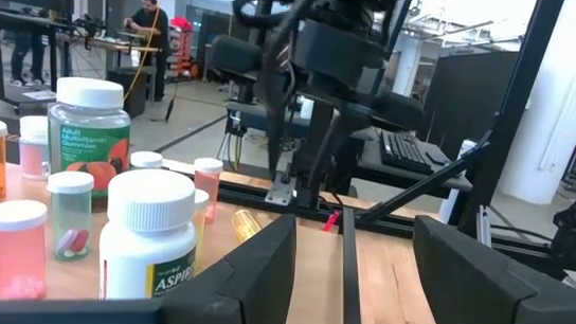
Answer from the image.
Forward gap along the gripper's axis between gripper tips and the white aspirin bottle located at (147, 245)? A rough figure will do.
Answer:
6 cm
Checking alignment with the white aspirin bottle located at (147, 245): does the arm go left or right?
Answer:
left
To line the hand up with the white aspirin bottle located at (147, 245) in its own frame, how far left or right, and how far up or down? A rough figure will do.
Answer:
10 cm left; 4 cm down
